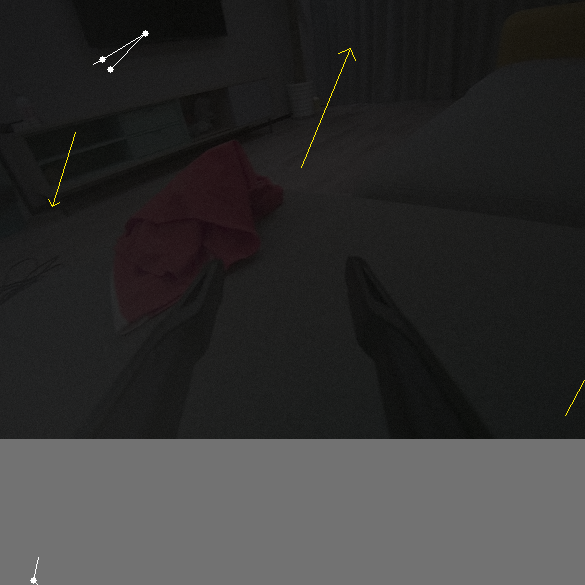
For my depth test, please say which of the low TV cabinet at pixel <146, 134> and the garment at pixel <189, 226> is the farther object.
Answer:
The low TV cabinet.
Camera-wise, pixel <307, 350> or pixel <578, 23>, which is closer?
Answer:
Pixel <307, 350>.
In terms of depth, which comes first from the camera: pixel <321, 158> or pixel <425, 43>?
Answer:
Pixel <321, 158>.
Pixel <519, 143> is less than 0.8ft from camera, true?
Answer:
No.
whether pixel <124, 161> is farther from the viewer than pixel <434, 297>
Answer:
Yes.
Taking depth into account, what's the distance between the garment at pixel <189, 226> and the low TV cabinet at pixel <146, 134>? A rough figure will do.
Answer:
7ft.
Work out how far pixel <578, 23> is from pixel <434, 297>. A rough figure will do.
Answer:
9ft.
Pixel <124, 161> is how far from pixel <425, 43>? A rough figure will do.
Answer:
10ft.
